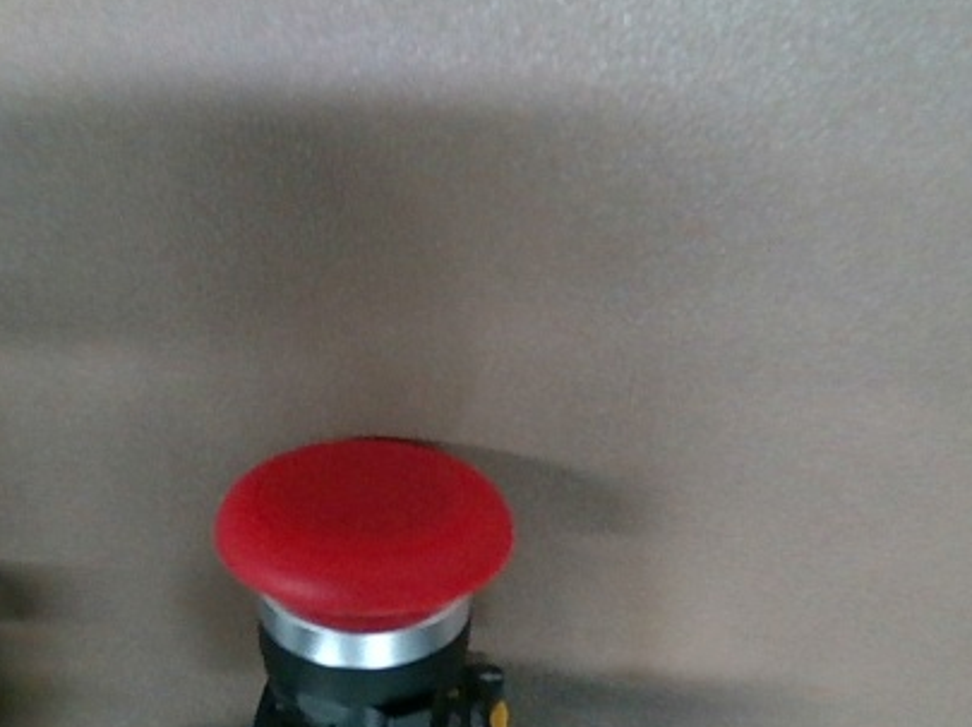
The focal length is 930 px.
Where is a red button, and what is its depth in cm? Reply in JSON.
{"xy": [366, 531], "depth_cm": 11.9}
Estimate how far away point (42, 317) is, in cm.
13.2
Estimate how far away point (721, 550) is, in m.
0.144
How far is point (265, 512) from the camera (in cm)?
12.1
